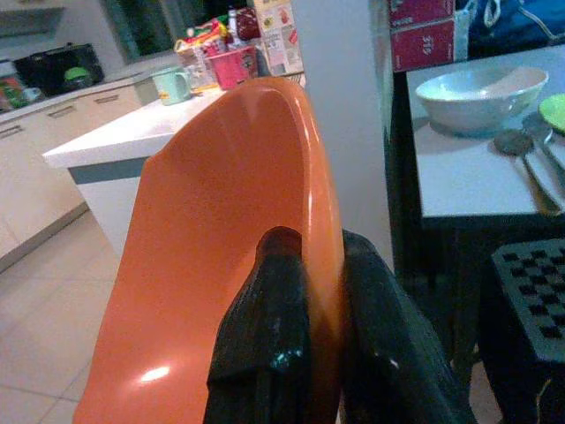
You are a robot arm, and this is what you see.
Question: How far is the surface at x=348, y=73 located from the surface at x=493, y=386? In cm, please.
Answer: about 84.1 cm

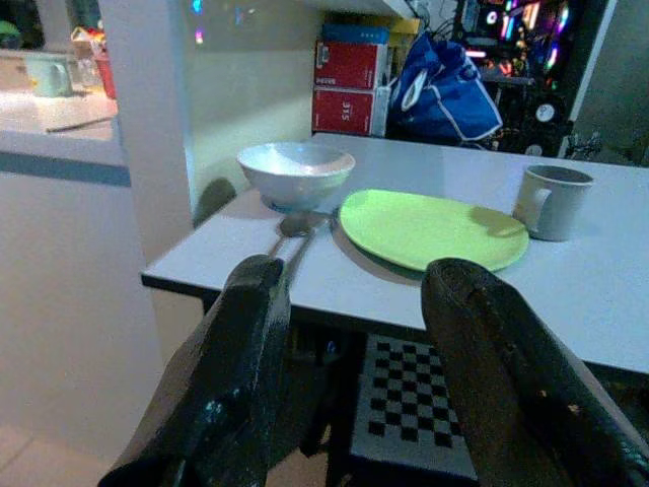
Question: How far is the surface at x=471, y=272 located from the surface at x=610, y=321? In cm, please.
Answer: about 35.9 cm

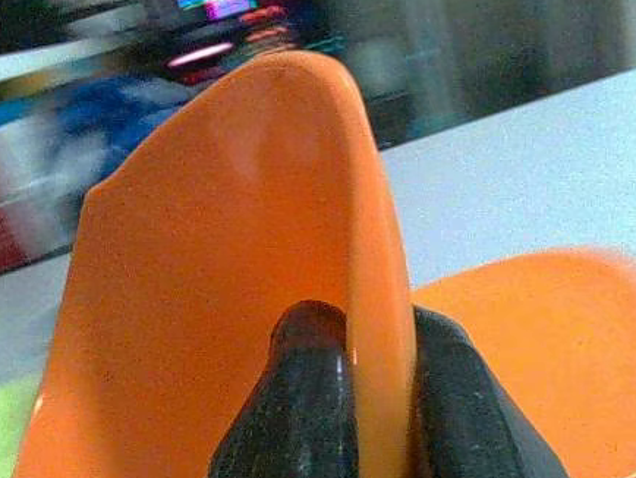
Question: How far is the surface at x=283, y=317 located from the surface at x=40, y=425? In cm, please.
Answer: about 16.2 cm

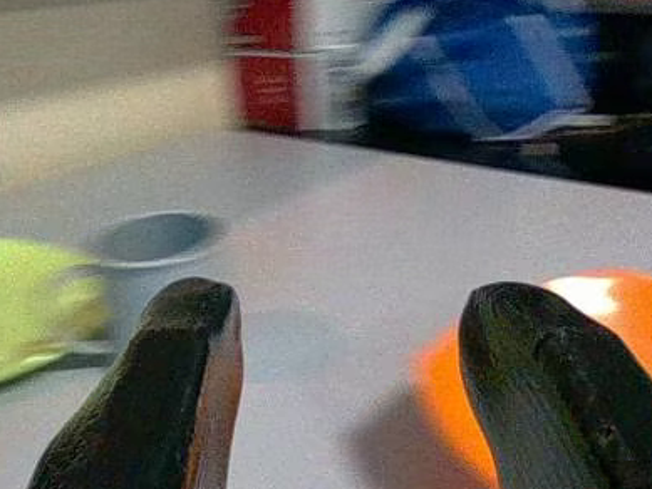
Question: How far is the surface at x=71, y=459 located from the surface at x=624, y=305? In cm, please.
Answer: about 32.1 cm

